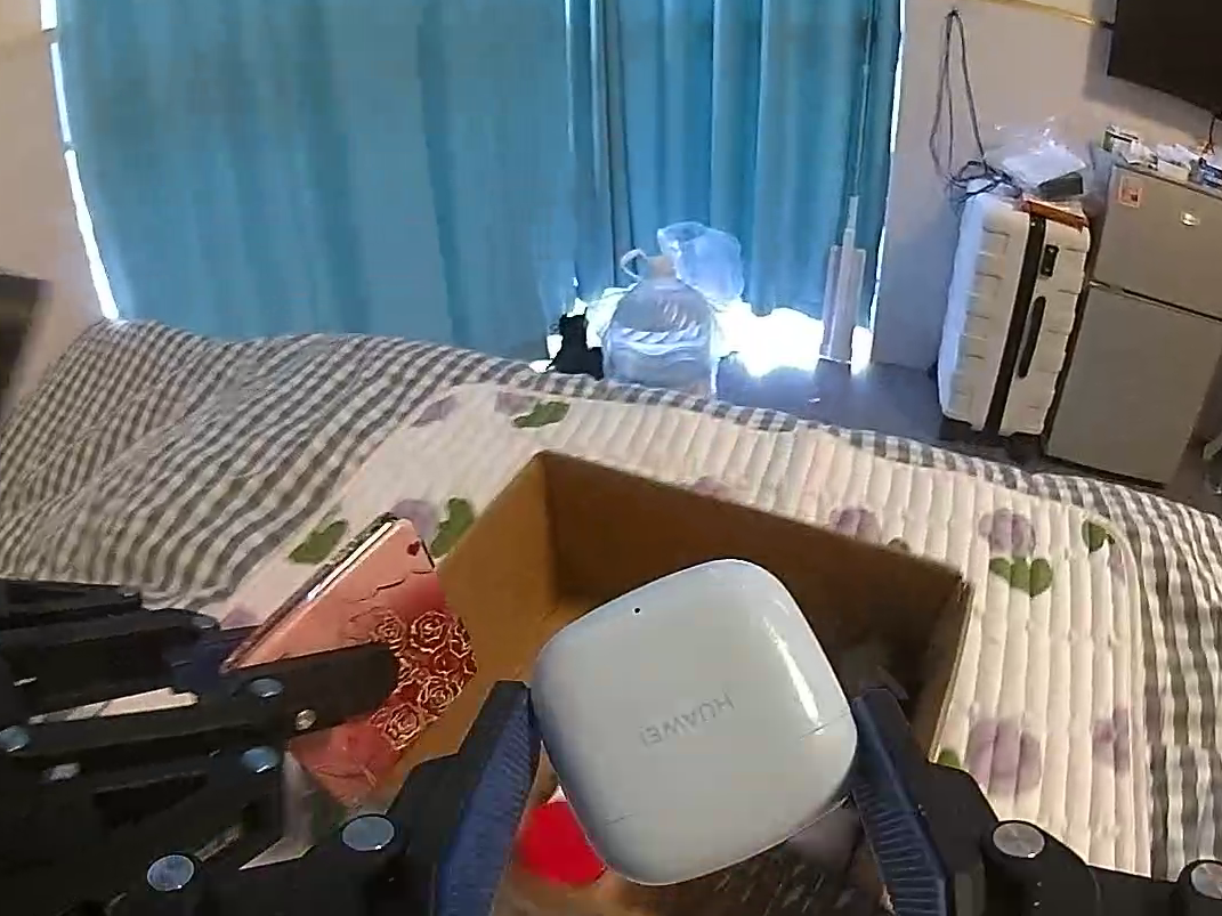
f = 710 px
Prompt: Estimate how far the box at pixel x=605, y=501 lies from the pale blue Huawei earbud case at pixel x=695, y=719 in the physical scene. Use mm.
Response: 257

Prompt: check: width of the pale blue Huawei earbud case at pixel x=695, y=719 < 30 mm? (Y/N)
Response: N.

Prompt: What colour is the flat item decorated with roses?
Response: It is pink and red with gold rose outlines.

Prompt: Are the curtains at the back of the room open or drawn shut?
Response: The curtains are drawn shut.

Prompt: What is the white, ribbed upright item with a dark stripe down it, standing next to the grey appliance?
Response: A suitcase

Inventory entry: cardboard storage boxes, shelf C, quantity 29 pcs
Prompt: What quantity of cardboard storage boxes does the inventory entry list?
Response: 29 pcs

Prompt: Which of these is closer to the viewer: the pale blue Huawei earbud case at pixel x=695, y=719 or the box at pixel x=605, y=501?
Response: pale blue Huawei earbud case

